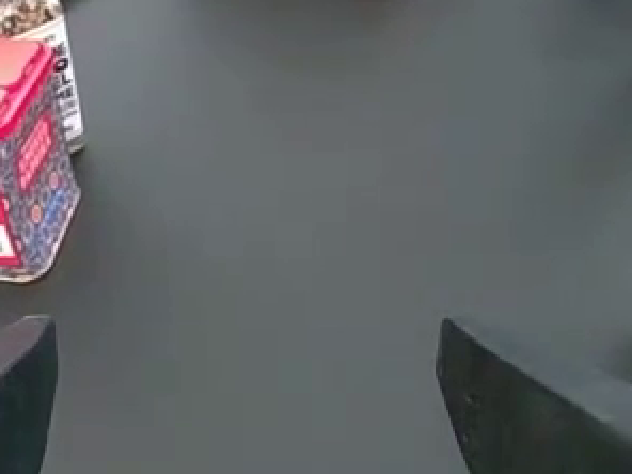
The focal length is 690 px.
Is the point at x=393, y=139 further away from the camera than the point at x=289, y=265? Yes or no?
yes
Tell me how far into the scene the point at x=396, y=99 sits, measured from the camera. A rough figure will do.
395 millimeters
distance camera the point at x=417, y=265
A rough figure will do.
304 millimeters
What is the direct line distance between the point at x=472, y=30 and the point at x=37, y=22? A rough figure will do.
276 millimeters
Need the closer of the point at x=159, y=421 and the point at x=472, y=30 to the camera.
the point at x=159, y=421
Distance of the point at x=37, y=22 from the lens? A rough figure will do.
285 millimeters
